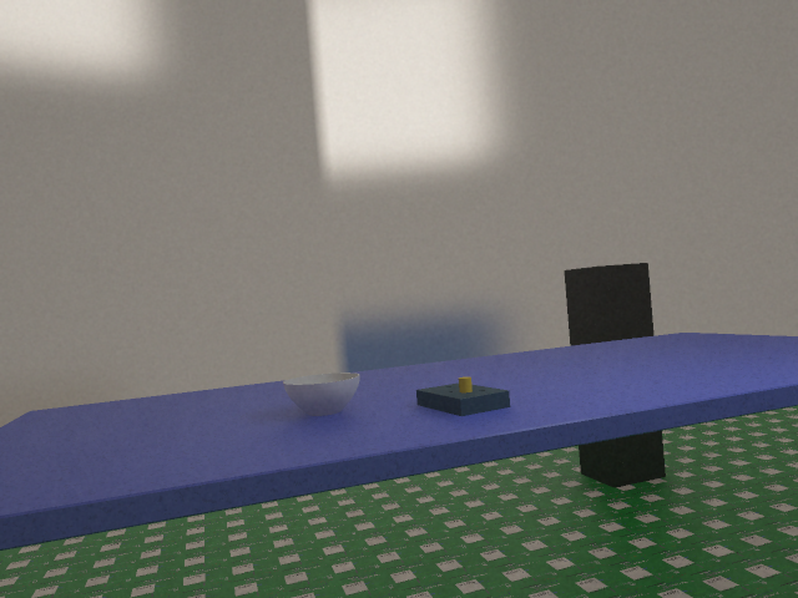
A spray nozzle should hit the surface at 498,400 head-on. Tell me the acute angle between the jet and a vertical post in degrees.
89
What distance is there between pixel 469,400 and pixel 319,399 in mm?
209
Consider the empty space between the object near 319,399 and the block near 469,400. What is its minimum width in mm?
84
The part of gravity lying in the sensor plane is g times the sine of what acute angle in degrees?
90
